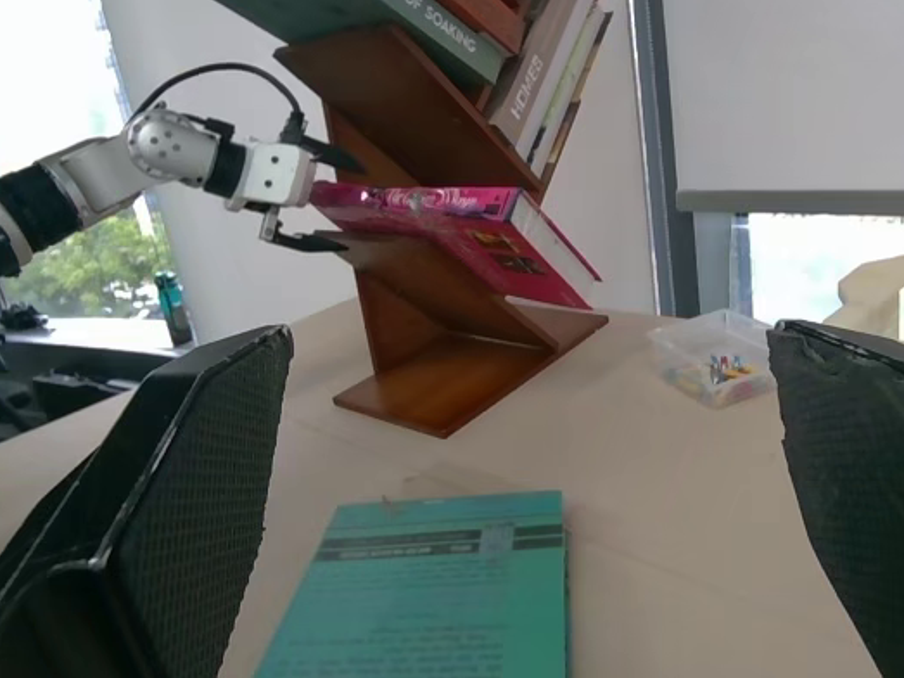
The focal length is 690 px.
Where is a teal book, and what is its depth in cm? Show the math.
Pixel: (422, 595)
Opposite edges: (298, 589), (567, 589)
Span in pixels = 567 − 298 = 269 px
Real span ≈ 16.3 cm
Distance = focal length × real span ÷ span in pixels = 690 × 16.3 ÷ 269 = 41.8 cm
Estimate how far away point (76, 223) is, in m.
0.514
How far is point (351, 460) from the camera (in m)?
0.589
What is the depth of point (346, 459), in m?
0.593
